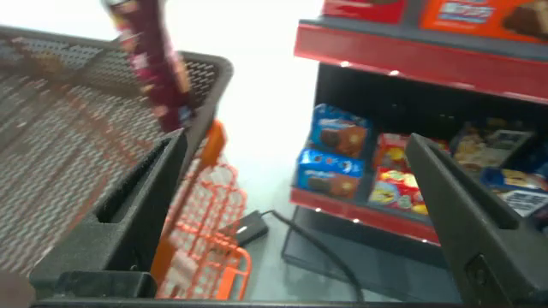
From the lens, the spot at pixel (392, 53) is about 31.7 centimetres away.
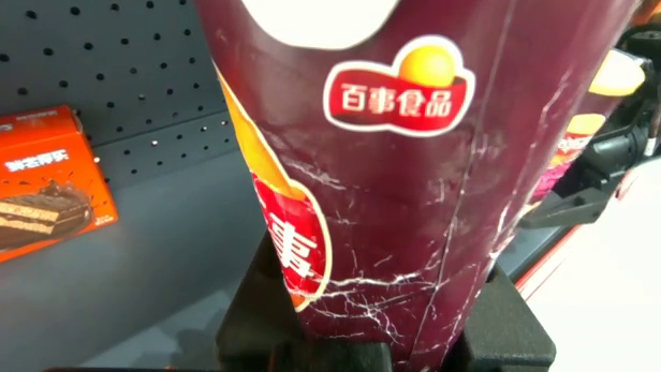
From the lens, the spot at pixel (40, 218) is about 26.6 centimetres away.
